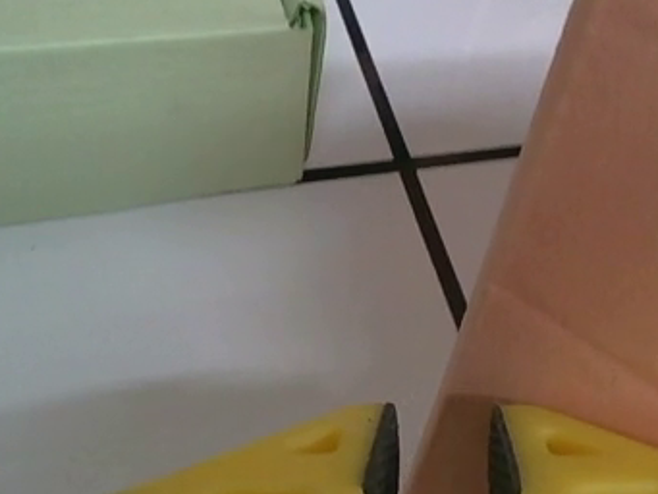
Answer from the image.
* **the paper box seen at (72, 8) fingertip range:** 0.09 m
